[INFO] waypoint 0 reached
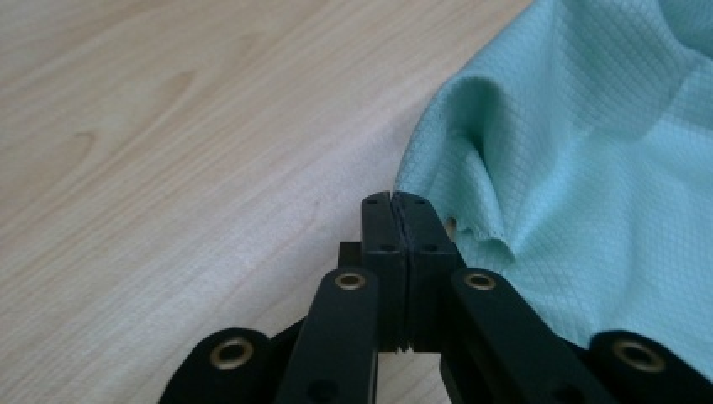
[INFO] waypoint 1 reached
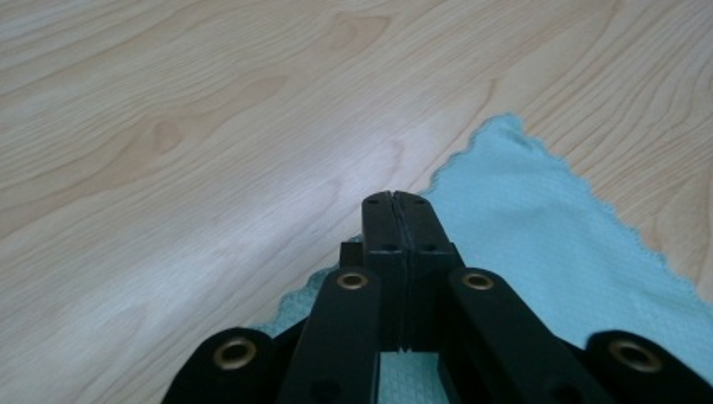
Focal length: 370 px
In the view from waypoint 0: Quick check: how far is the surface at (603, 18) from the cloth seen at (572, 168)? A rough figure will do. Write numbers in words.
six centimetres
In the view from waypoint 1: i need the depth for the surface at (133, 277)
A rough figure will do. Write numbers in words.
thirteen centimetres
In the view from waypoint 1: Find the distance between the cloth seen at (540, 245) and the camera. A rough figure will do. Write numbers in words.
fifteen centimetres
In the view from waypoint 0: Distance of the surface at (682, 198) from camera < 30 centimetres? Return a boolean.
true
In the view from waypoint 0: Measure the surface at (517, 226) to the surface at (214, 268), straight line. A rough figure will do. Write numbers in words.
eleven centimetres
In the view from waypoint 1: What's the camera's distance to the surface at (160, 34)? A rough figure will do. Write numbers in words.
seventeen centimetres
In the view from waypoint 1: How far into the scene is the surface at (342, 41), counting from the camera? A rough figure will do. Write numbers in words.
eighteen centimetres
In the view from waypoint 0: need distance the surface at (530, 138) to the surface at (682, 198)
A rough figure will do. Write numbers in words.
seven centimetres
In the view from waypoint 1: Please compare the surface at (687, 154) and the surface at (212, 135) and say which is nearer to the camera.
the surface at (212, 135)
